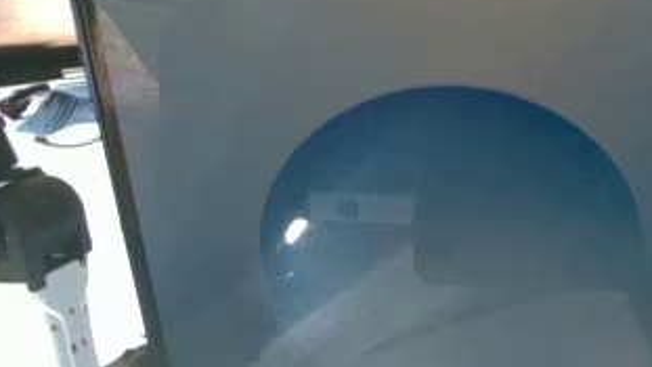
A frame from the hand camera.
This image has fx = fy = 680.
1. I'm checking: the point at (577,49) further than 200 mm from the camera?
No.
2. From the camera, how far is the point at (642,160) in mm?
Approximately 69 mm.
3. Along the viewing direction, how far away is the point at (124,19) in mm?
Approximately 73 mm.
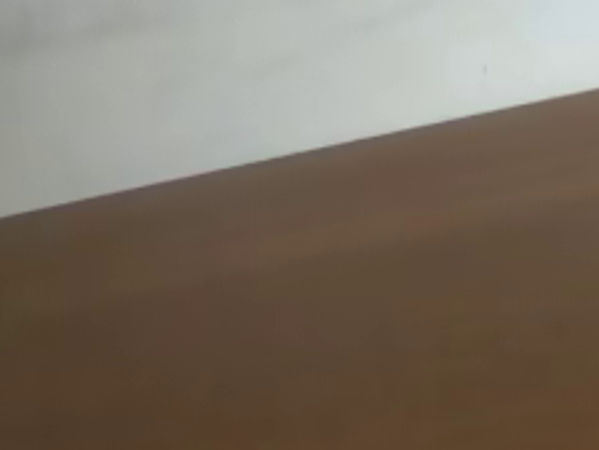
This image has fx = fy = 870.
4. I'm checking: the point at (330,170) further than 300 mm from the camera?
Yes.
5. From the camera, how far is the point at (41,46) in mm?
Approximately 597 mm.
6. Along the viewing direction, how far away is the point at (319,76) in mm?
Approximately 615 mm.
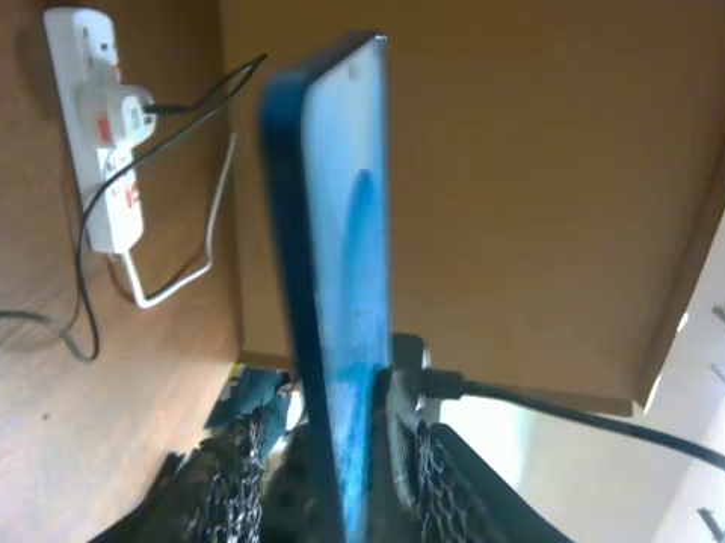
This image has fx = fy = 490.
7. I'm checking: the point at (636,82) further than 300 mm from the camera?
Yes.
8. From the camera, how far is the point at (669,421) in mm?
Approximately 2819 mm.
9. Along the viewing direction, how far away is the point at (512,325) in mm?
Approximately 889 mm.
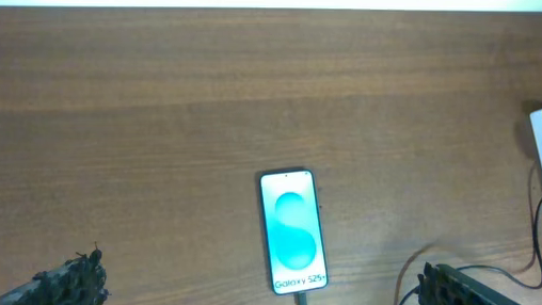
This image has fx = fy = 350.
10. I'm checking: the point at (53,293) further than 40 mm from the camera?
Yes.
11. From the camera, how far is the point at (354,289) in mm?
Approximately 473 mm.
12. Along the viewing direction, how far away is the point at (440,169) in mm?
Approximately 539 mm.
